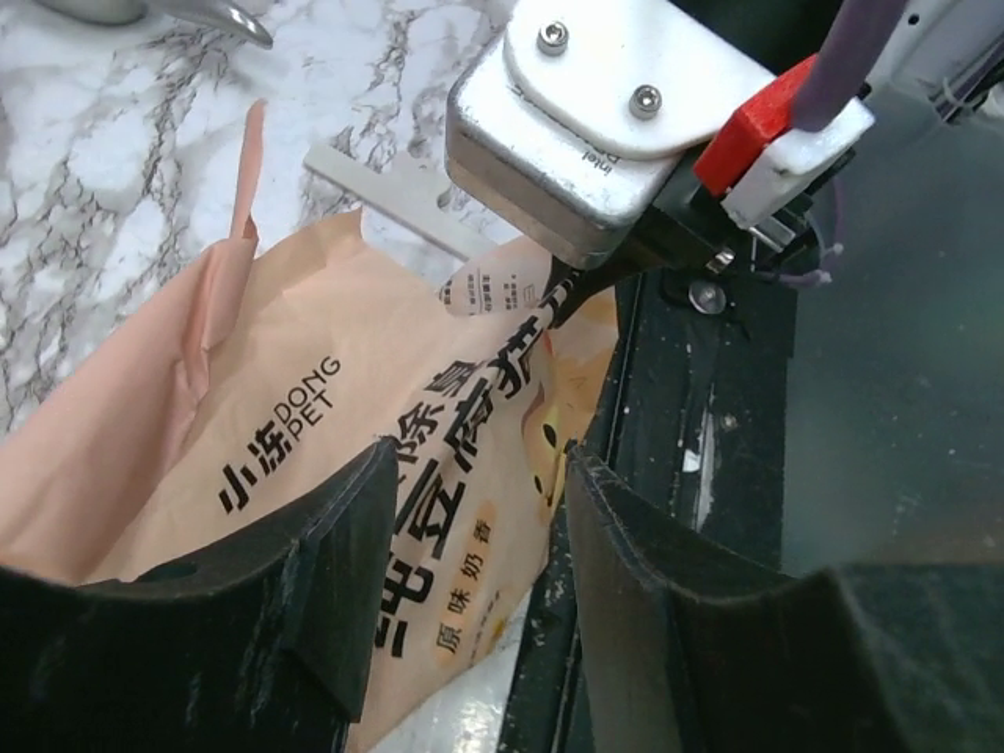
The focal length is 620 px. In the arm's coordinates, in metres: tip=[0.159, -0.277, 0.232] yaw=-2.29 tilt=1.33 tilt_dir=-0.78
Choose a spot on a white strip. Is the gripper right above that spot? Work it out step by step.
White strip: pixel (405, 195)
Going straight down, the gripper lands at: (446, 518)
Offset right in the picture ≈ -0.020 m
Offset up in the picture ≈ 0.263 m
Picture right, in the arm's axes = (cos(yaw), sin(yaw)) = (cos(-2.29), sin(-2.29)) = (-0.659, -0.752)
Picture up, in the arm's axes = (-sin(yaw), cos(yaw)) = (0.752, -0.659)
Move = offset right × picture right + offset up × picture up = -0.020 × (-0.659, -0.752) + 0.263 × (0.752, -0.659) = (0.211, -0.158) m
Goal = tip + move = (0.159, -0.277) + (0.211, -0.158) = (0.370, -0.435) m
Length of the move = √(0.211² + (-0.158)²) = 0.264 m
Lined up (within 0.02 m)? 0.264 ≥ 0.02, so no
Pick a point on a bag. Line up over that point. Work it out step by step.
Bag: pixel (342, 353)
Going straight down, the gripper lands at: (446, 518)
Offset right in the picture ≈ -0.039 m
Offset up in the picture ≈ 0.059 m
Picture right, in the arm's axes = (cos(yaw), sin(yaw)) = (cos(-2.29), sin(-2.29)) = (-0.659, -0.752)
Picture up, in the arm's axes = (-sin(yaw), cos(yaw)) = (0.752, -0.659)
Move = offset right × picture right + offset up × picture up = -0.039 × (-0.659, -0.752) + 0.059 × (0.752, -0.659) = (0.070, -0.010) m
Goal = tip + move = (0.159, -0.277) + (0.070, -0.010) = (0.229, -0.287) m
Length of the move = √(0.070² + (-0.010)²) = 0.071 m
Lined up to begin with (within 0.02 m)? 0.071 ≥ 0.02, so no
